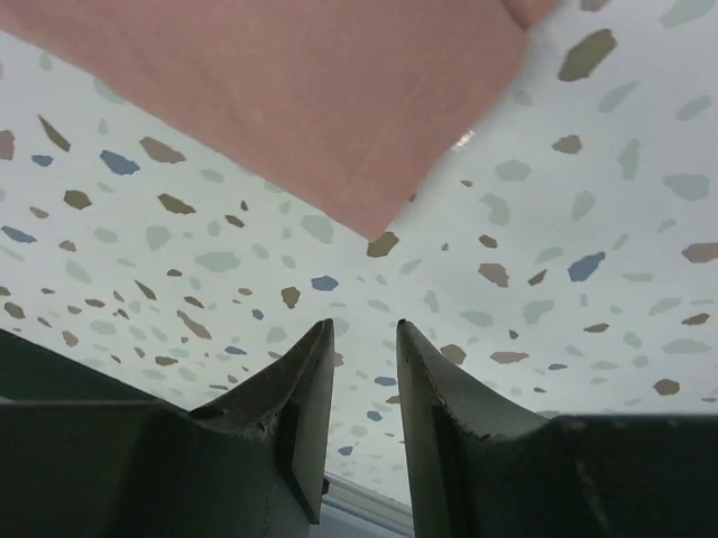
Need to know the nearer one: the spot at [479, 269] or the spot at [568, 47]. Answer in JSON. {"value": "spot at [568, 47]"}
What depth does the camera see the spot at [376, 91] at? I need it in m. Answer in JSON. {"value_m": 0.175}
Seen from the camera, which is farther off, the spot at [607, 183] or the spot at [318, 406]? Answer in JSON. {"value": "spot at [607, 183]"}
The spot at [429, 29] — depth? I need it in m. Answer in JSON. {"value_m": 0.157}
